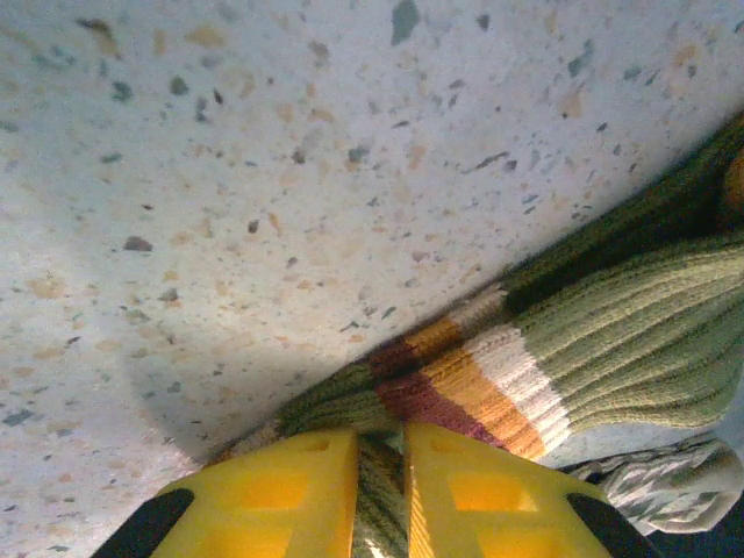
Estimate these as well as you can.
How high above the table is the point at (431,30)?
0.0 centimeters

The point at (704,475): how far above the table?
1.6 centimeters

